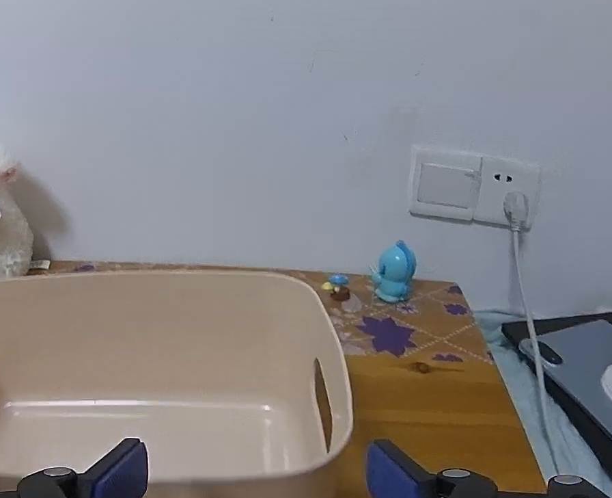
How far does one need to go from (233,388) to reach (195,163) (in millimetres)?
334

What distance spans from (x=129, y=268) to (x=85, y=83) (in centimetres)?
25.7

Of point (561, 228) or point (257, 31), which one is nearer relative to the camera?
point (257, 31)

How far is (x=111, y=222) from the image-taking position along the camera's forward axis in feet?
2.17

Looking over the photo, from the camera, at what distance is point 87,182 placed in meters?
0.64

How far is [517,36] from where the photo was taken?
559 millimetres

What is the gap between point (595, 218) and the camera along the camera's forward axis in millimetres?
639

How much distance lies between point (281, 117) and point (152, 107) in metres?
0.16

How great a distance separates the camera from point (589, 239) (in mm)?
650

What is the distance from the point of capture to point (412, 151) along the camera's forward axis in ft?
2.04

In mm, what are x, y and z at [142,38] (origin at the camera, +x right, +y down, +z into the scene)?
(-195, -267, 572)

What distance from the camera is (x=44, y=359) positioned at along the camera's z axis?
37.1 cm

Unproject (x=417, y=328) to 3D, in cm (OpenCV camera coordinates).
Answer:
(12.3, 8.5, 54.7)

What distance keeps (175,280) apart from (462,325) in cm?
34.3

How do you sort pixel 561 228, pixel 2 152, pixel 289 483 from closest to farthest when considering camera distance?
pixel 289 483 → pixel 2 152 → pixel 561 228

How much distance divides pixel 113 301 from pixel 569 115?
582mm

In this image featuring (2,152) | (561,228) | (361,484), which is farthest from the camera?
(561,228)

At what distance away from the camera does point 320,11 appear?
0.56 metres

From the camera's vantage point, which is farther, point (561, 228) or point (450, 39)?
point (561, 228)

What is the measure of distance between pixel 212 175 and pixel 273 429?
14.38 inches

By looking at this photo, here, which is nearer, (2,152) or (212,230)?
(2,152)

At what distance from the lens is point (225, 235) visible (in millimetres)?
666

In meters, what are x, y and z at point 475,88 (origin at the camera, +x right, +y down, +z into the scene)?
(0.210, -0.203, 0.587)
